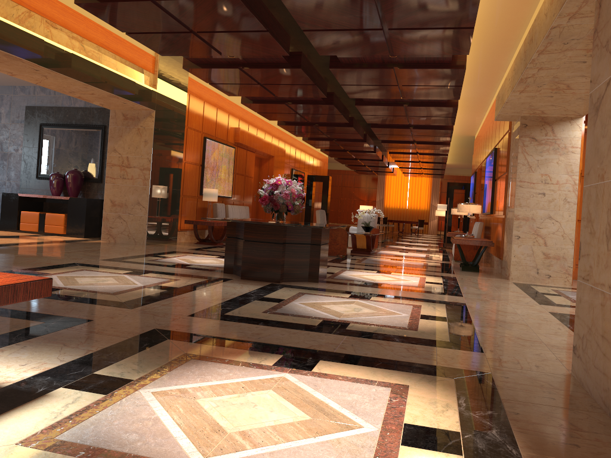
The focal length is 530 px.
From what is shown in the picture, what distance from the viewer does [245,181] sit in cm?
1616

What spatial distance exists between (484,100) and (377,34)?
8159mm

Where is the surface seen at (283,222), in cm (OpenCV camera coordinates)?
(-30, 19, 715)

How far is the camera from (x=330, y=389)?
2750 millimetres

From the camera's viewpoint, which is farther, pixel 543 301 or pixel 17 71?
pixel 17 71

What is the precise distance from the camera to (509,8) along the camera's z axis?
7968 mm

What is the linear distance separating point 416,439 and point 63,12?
8.22m

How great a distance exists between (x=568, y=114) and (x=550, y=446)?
289 inches

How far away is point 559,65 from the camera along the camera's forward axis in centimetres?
593

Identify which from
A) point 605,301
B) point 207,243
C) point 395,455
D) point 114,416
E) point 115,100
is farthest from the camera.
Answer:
point 207,243

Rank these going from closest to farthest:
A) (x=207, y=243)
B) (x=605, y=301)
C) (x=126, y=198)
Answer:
1. (x=605, y=301)
2. (x=126, y=198)
3. (x=207, y=243)

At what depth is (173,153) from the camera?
1158 cm

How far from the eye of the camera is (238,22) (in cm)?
680

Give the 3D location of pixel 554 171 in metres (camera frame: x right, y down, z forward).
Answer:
(4.06, -0.59, 8.63)

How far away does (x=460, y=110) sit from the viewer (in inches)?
613

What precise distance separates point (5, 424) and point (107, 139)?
10.9 metres

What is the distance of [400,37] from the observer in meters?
6.95

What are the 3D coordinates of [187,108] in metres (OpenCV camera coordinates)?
(-2.72, -2.28, 12.16)

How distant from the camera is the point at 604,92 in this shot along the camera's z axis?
3.08m

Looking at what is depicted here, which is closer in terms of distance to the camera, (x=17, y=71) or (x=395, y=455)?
(x=395, y=455)

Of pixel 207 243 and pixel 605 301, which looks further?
pixel 207 243

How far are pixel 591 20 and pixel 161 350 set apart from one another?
4.40m

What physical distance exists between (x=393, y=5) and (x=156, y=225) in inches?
278
